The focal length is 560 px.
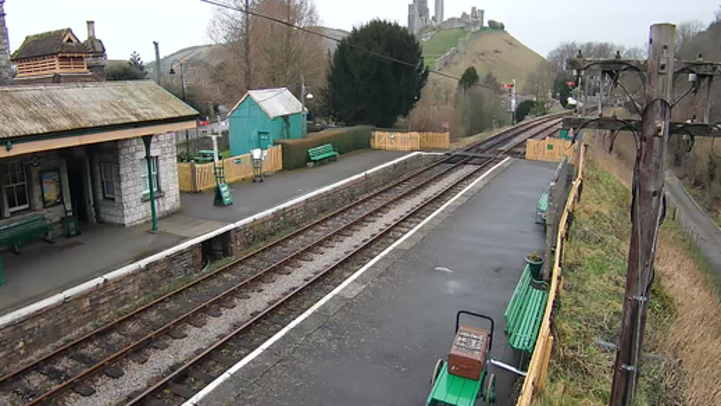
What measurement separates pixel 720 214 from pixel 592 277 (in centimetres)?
2502

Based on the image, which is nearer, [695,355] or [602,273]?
[695,355]

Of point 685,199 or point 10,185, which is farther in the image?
point 685,199

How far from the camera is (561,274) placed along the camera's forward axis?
11327mm

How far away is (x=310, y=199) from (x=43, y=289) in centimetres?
955

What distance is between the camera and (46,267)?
11592mm

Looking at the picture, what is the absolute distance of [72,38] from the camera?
660 inches

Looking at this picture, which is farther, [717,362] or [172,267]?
[172,267]

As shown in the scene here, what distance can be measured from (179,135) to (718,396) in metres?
35.3

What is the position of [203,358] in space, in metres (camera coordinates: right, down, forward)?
(-2.56, 2.52, 8.96)

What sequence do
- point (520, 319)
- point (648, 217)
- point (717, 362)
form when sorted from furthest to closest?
point (717, 362)
point (520, 319)
point (648, 217)

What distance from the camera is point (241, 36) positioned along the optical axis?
34368 mm

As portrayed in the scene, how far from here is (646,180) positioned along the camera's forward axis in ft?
15.6

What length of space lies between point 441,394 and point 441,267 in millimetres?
6380

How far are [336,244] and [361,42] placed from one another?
68.5 feet

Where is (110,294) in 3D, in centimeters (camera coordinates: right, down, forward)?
(-503, 183, 1102)

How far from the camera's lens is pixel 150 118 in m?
14.0

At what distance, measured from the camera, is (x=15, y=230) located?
12310 millimetres

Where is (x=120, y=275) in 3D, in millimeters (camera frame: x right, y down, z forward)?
(-4922, 1491, 11222)

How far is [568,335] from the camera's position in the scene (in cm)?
901

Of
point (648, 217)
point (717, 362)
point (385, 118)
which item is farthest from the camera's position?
point (385, 118)

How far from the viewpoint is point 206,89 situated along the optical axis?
50064 millimetres

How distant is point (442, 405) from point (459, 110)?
113ft
